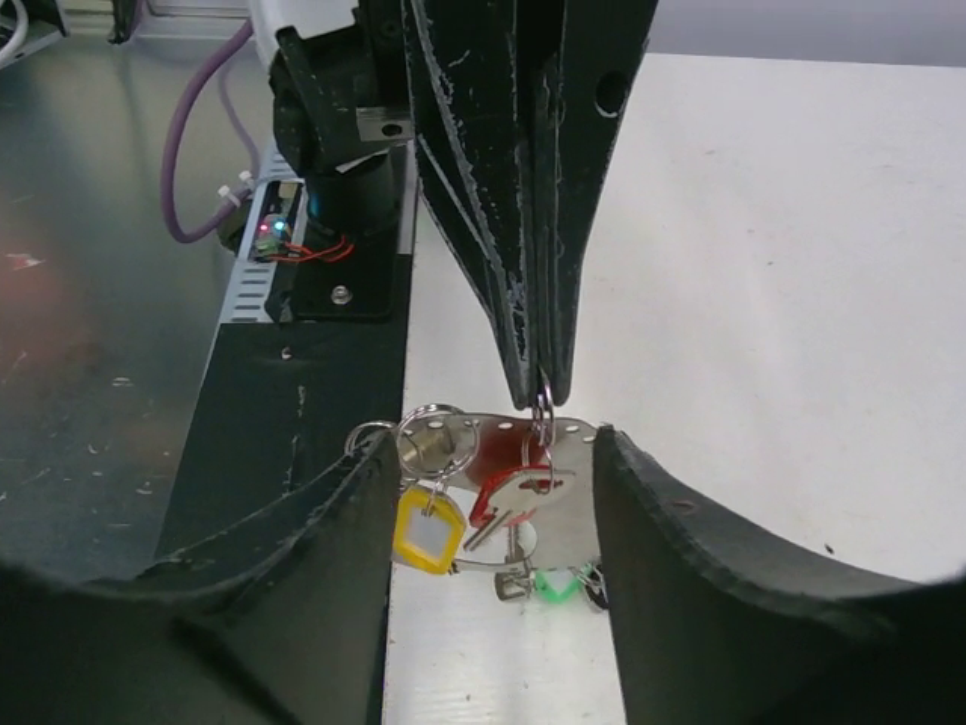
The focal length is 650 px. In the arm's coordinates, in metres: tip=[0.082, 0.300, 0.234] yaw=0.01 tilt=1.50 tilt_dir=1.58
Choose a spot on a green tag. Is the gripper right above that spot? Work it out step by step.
Green tag: pixel (550, 585)
Spot straight below the gripper: (489, 517)
Error right in the image ≈ 0.038 m
Error up in the image ≈ 0.037 m (as if seen from straight overhead; perspective puts the point's pixel below the landing spot)
Image right, in the arm's axes = (cos(yaw), sin(yaw)) = (cos(0.01), sin(0.01)) = (1.000, 0.010)
Image up, in the arm's axes = (-sin(yaw), cos(yaw)) = (-0.010, 1.000)
Move = error right × image right + error up × image up = 0.038 × (1.000, 0.010) + 0.037 × (-0.010, 1.000) = (0.038, 0.037) m
Goal = tip + move = (0.082, 0.300) + (0.038, 0.037) = (0.120, 0.337) m
Distance to move = √(0.038² + 0.037²) = 0.053 m
Lined up (within 0.02 m)? 0.053 ≥ 0.02, so no
